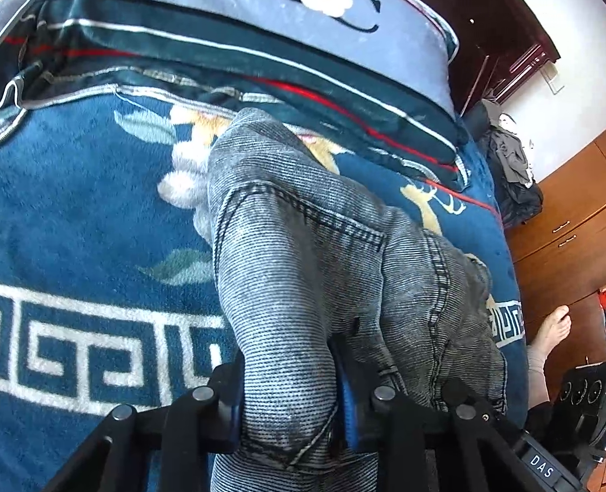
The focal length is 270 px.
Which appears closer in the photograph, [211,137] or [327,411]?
[327,411]

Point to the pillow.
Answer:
[278,12]

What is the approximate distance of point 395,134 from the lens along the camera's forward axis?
1.054 feet

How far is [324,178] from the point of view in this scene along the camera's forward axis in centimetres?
12.8

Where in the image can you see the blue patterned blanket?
[51, 230]

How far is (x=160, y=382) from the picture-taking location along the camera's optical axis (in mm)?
118

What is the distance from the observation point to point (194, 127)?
8.18 inches

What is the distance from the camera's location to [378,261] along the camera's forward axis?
14.1cm

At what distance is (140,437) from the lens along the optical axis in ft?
0.177

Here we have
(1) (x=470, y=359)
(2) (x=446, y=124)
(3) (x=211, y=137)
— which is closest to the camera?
(1) (x=470, y=359)

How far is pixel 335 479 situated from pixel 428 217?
0.954ft

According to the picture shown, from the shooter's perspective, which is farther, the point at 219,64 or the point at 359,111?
the point at 359,111

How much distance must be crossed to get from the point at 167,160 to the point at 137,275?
0.316 ft

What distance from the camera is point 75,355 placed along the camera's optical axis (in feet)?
0.325

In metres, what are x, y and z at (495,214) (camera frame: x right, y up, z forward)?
(0.359, 0.067, 0.417)

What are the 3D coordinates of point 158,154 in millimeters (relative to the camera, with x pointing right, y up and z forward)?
(-111, 74, 185)

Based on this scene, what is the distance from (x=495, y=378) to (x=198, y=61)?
0.392 metres

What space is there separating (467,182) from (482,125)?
0.308m

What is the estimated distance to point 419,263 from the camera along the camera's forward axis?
0.147 metres
